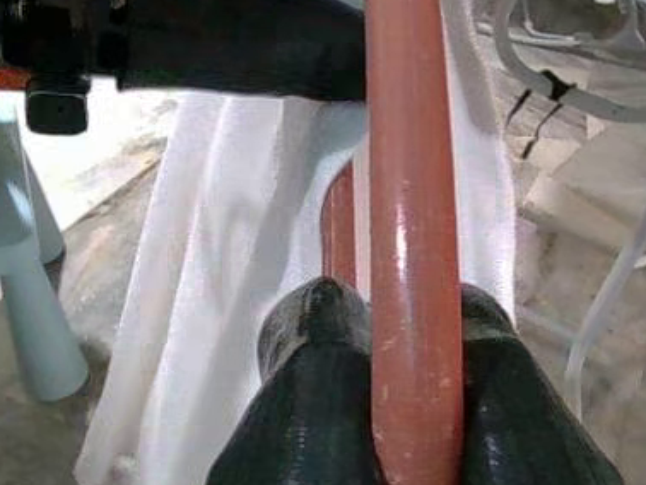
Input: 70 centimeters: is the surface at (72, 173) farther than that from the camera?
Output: Yes.
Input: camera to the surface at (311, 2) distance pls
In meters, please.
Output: I'd estimate 0.144 meters.
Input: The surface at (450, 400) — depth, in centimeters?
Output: Maybe 6.2 centimeters.
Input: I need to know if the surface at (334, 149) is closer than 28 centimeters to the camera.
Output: Yes.
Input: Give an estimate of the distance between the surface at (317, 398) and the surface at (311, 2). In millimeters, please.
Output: About 102 millimeters.
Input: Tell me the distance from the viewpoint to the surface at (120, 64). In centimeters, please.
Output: Around 13.8 centimeters.
